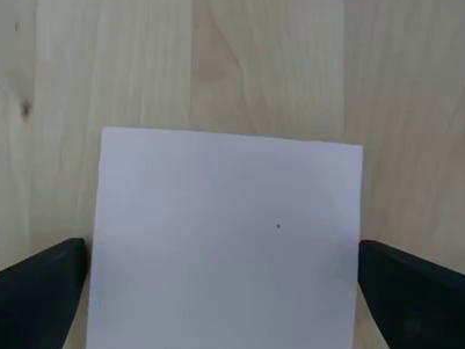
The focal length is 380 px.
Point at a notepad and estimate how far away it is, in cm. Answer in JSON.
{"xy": [225, 257], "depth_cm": 9.7}
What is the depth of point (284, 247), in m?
0.098
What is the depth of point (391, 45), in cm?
11.4
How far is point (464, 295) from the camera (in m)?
0.072
